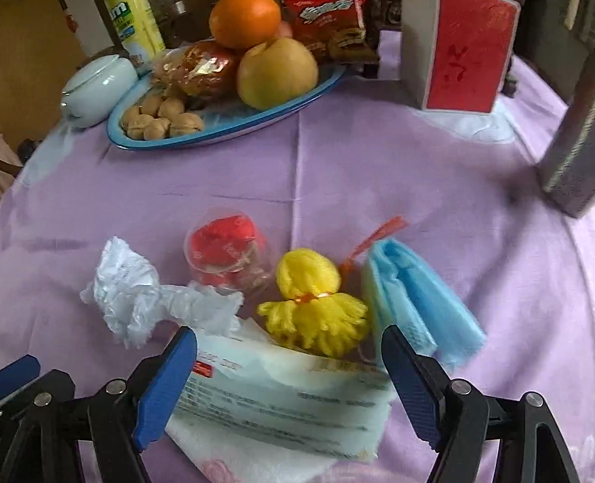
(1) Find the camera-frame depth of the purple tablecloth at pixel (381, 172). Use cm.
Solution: 20 centimetres.
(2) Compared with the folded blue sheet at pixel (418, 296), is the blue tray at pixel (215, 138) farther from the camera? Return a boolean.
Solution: True
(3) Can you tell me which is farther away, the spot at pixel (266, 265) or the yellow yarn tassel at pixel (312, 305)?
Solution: The spot at pixel (266, 265).
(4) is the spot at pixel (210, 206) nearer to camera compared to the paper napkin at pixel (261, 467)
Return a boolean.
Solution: False
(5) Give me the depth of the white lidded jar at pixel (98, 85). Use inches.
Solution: 11 inches.
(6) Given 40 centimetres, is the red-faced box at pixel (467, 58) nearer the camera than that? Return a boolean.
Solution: True
